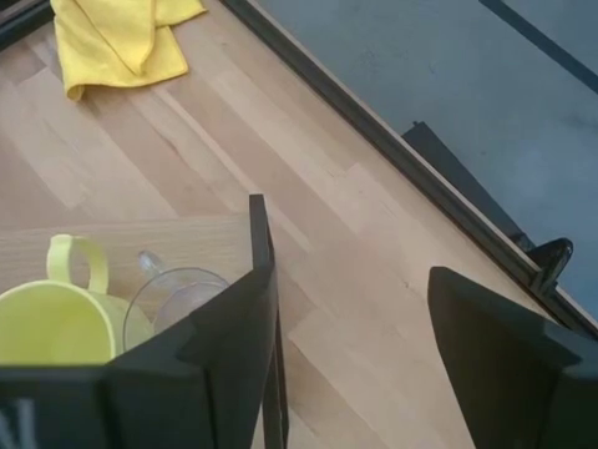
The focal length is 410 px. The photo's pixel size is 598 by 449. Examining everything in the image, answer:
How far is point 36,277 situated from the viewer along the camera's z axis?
0.331 meters

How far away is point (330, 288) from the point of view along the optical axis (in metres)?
0.482

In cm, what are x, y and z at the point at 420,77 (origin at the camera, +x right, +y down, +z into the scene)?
(51.4, -61.7, 167.5)

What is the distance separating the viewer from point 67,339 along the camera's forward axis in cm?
26.7

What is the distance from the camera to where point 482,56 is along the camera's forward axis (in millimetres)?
1713

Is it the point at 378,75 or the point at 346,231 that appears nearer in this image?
the point at 346,231

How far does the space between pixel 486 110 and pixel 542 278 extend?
137.7cm

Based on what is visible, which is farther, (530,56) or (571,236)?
(530,56)

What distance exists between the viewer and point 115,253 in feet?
1.111

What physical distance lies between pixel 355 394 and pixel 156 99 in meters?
0.450

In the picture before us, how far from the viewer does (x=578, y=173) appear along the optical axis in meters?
1.562

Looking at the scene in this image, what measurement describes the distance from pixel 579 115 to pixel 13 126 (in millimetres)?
1938

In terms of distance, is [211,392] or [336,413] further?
[336,413]

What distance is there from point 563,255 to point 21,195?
0.661 m

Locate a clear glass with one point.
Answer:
(176, 299)

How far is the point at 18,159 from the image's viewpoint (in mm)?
521

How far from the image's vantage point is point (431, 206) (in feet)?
1.682

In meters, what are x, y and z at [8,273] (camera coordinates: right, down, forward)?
(-0.232, 0.039, 0.331)
